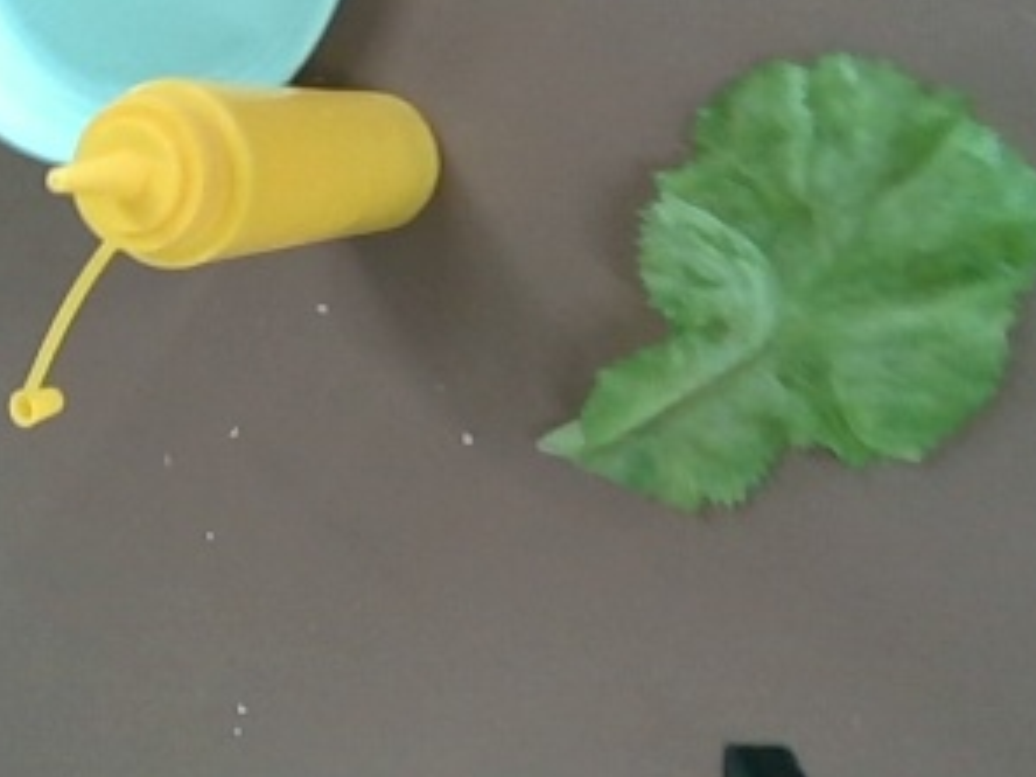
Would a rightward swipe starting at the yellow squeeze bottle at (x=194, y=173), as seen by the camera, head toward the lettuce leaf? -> Yes.
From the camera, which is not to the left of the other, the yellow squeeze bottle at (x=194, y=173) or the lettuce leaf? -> The lettuce leaf.
